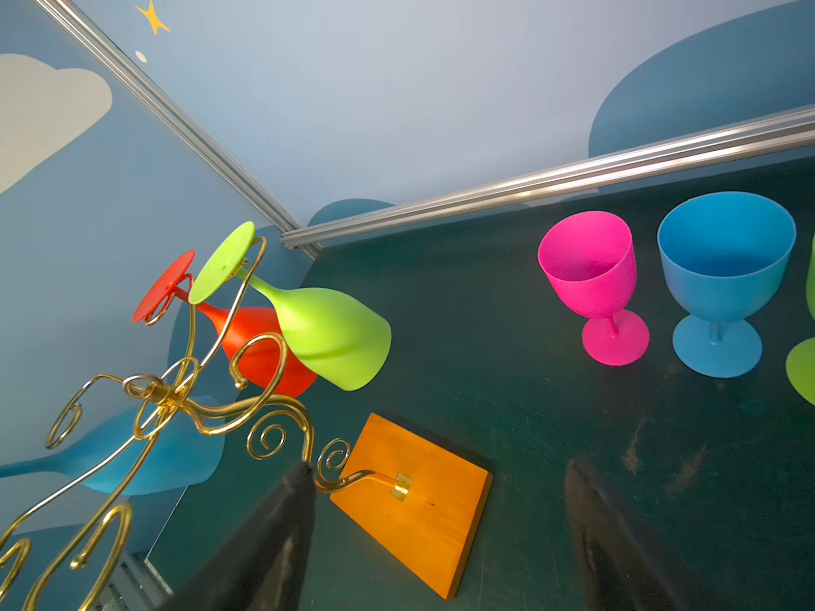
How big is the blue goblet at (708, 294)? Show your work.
True size ~ 18.0 cm
Opposite edges: (688, 366), (739, 192)
Size in the image = sqrt((739 - 688)**2 + (366 - 192)**2) = 181 px
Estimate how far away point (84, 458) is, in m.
0.263
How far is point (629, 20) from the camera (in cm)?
39.8
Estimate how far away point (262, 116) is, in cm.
69.0
